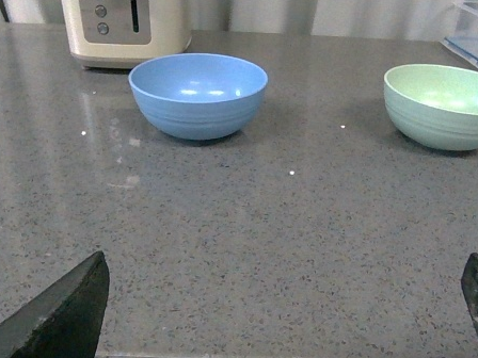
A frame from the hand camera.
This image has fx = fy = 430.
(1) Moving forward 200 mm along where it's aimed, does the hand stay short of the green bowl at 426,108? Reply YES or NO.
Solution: YES
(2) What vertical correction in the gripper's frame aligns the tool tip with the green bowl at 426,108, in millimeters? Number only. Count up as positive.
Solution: -64
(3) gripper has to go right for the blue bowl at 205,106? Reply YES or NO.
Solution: NO
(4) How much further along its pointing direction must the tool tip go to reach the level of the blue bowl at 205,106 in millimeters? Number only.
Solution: 267
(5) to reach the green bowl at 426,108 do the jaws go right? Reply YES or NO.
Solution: YES
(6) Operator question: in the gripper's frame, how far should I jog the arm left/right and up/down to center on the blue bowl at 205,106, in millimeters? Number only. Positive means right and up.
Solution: -39, -58
